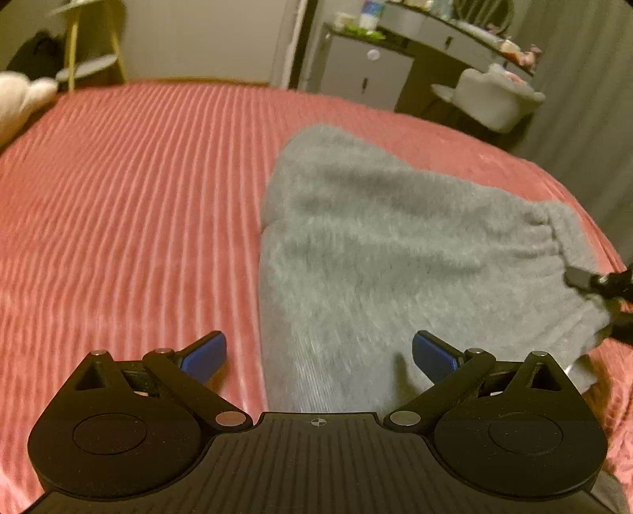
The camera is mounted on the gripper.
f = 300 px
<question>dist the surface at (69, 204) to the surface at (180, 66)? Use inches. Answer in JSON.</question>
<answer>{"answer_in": 67.8}</answer>
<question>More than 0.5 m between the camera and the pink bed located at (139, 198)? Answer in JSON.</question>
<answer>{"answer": false}</answer>
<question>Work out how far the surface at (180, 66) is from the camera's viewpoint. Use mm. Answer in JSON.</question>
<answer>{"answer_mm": 1352}</answer>
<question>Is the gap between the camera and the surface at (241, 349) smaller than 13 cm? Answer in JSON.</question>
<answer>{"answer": false}</answer>
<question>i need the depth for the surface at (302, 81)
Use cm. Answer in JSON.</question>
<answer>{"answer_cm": 134.2}</answer>
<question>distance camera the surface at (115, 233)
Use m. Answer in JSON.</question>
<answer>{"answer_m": 0.201}</answer>
